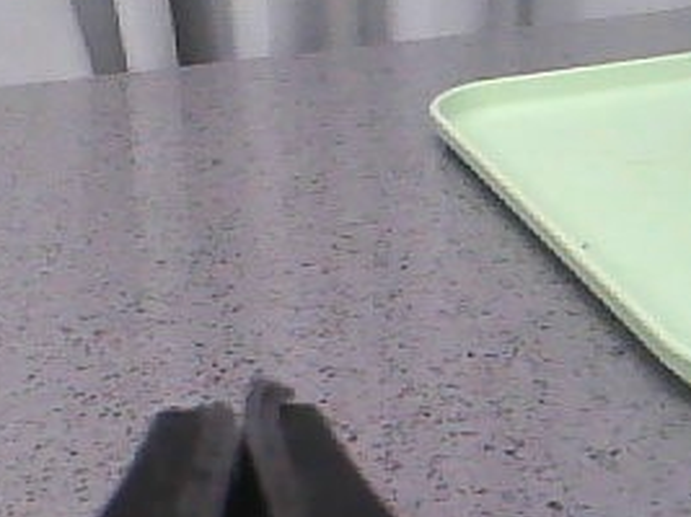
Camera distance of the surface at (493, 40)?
65.2 centimetres

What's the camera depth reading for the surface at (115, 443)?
31.1 centimetres

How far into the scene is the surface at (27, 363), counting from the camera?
35.2 centimetres

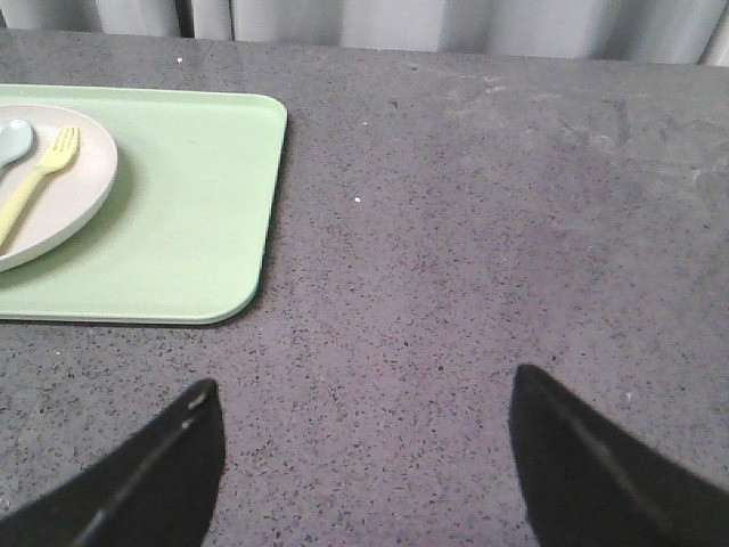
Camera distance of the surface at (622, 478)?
7.4 centimetres

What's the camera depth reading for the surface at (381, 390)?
33.8 centimetres

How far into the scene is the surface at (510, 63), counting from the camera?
62.6 centimetres

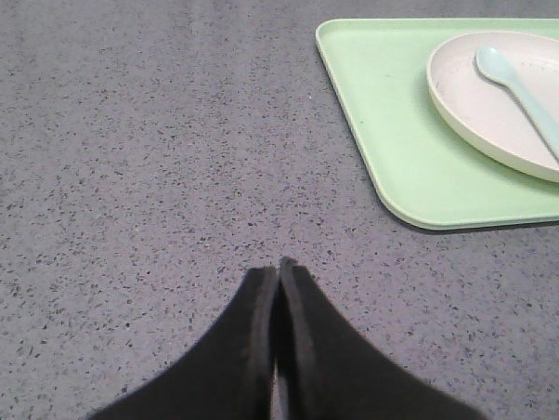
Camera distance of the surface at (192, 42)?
42.9 centimetres

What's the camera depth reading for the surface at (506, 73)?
41.2 centimetres

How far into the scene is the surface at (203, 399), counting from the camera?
6.4 centimetres

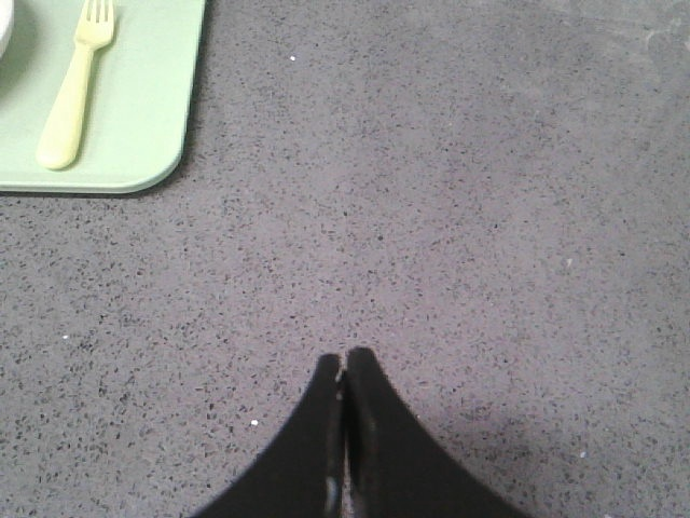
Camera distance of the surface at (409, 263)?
30.9 centimetres

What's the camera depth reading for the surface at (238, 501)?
6.4 centimetres

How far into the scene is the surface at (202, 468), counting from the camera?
24.2 centimetres

